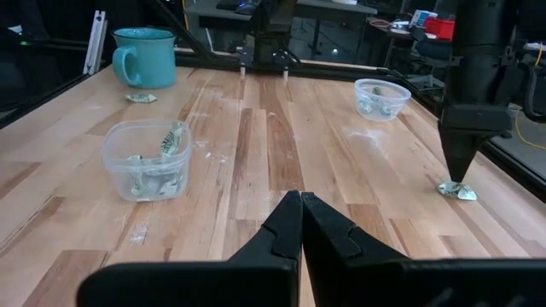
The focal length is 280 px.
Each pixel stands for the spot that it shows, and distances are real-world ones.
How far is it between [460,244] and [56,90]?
0.648 m

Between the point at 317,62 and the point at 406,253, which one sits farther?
the point at 317,62

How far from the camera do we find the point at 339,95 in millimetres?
633

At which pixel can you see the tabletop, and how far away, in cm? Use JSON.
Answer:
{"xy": [409, 192], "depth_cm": 35.1}

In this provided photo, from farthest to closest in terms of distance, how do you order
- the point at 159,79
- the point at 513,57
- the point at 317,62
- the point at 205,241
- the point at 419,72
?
the point at 419,72
the point at 317,62
the point at 159,79
the point at 513,57
the point at 205,241

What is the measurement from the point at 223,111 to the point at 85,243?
31.0cm

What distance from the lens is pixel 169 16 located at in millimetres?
652

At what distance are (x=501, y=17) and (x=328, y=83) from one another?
17.32 inches

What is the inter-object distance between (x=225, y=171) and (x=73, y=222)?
0.161 m

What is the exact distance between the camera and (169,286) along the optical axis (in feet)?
0.116

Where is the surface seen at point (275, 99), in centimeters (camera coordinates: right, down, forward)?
(-0.4, -11.4, 57.1)

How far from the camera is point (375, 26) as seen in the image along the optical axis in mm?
2498

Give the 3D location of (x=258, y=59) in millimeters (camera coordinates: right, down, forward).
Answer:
(-49, -238, 688)

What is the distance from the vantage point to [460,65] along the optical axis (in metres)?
0.294

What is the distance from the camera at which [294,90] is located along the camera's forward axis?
24.72 inches

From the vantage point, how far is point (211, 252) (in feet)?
0.801

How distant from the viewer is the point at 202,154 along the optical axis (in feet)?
1.228

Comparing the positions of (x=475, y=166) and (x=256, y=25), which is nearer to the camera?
(x=475, y=166)
